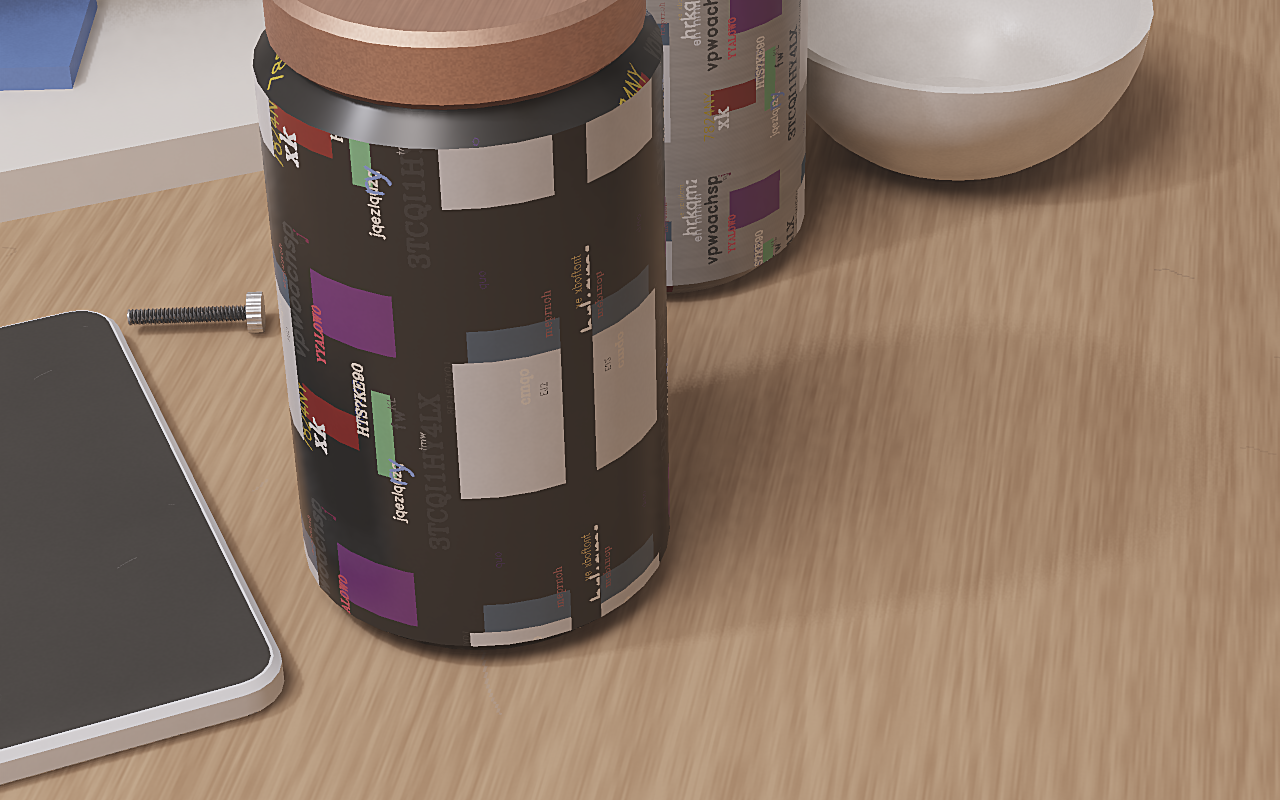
What's the distance to pixel (668, 134) from the camera position in cm? Leave out the unit.
Answer:
63.0
What's the distance to the bowl @ (970, 59) from the camera position in cm? Leave out the unit.
Answer:
73.9
What's the distance to the bolt @ (206, 314) from the camera position in cm? Leave out the unit.
Answer:
64.7
What's the distance to pixel (388, 187) from the camera position in cm? Leave out the unit.
Answer:
48.9
What's the distance to pixel (1056, 2) from the camera position in cm? Leave out the unit.
Answer:
73.0
